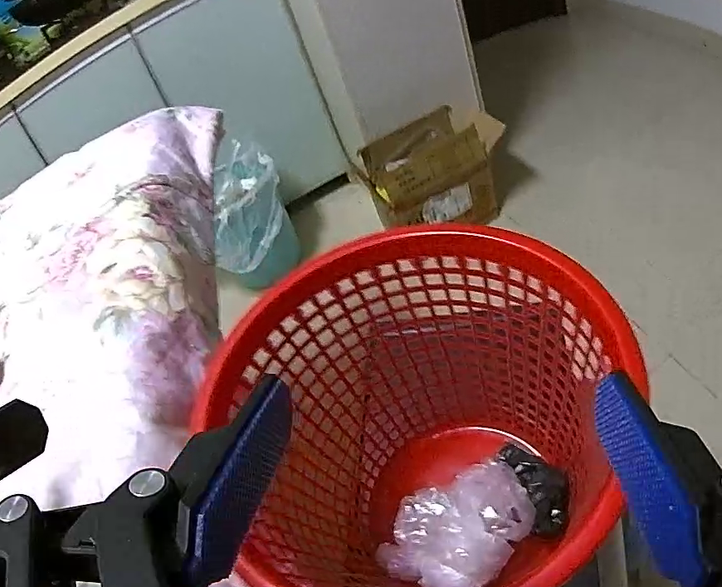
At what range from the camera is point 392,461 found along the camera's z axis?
0.371 metres

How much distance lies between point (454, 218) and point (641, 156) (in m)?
0.567

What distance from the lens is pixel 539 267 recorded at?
0.770 feet

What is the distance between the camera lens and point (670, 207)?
104.7cm

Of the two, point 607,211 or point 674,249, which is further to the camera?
point 607,211

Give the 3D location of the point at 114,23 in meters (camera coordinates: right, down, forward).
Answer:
(-0.613, -0.611, 0.991)

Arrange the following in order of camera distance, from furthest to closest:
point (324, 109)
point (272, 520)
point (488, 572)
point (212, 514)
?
point (324, 109) > point (488, 572) > point (272, 520) > point (212, 514)

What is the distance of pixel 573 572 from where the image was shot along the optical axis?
14.0cm

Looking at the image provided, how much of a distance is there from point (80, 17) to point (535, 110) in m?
1.445

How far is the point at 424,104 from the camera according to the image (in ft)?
3.754

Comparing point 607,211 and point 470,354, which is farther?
point 607,211

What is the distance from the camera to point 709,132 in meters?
1.162

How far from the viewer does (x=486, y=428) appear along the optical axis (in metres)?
0.367

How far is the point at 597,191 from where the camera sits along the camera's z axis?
3.829 feet

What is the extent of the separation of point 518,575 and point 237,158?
1200 mm

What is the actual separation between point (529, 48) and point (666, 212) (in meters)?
1.110

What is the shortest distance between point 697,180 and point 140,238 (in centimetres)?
126.5

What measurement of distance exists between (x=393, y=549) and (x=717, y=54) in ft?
6.565

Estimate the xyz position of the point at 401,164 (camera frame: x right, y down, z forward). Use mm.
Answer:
(89, -294, 1143)

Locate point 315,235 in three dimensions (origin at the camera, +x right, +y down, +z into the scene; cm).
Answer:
(-12.6, -15.8, 140.2)

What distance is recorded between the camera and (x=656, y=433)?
8.1cm

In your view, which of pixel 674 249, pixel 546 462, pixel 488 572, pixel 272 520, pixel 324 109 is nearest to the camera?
pixel 272 520

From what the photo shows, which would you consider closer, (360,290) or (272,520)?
(272,520)
